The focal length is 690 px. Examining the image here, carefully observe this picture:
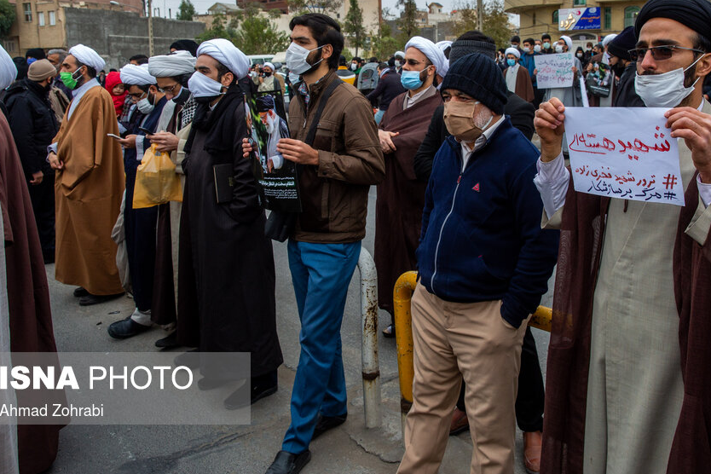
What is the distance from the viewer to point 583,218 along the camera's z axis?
7.51 feet

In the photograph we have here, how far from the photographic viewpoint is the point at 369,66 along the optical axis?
16960 millimetres

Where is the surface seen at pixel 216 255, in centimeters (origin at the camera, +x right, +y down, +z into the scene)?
(-84, 11, 418)

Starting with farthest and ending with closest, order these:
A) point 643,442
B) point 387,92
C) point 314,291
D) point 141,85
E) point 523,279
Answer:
point 387,92 > point 141,85 > point 314,291 > point 523,279 > point 643,442

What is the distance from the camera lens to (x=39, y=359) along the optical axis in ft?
12.0

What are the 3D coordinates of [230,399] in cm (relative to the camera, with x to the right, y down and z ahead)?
(-77, 101, 431)

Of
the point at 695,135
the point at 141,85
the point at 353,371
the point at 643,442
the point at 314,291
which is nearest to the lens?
the point at 695,135

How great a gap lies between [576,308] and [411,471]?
3.48 feet

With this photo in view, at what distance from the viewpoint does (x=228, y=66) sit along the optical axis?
435 centimetres

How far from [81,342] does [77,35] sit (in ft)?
168

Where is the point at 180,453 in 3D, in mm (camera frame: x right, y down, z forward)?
(-970, 1198, 3868)

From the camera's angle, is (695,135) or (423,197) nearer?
(695,135)

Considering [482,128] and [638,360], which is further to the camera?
[482,128]

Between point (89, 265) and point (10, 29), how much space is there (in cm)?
6232

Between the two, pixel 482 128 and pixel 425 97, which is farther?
pixel 425 97

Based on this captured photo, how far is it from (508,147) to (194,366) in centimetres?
316

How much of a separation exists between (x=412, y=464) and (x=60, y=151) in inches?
188

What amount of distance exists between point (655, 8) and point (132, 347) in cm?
457

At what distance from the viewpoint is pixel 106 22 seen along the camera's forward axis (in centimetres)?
5268

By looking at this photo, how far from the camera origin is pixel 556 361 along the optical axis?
7.75 ft

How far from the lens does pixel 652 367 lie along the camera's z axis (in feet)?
7.01

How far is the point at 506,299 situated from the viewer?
262cm

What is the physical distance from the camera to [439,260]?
276 cm
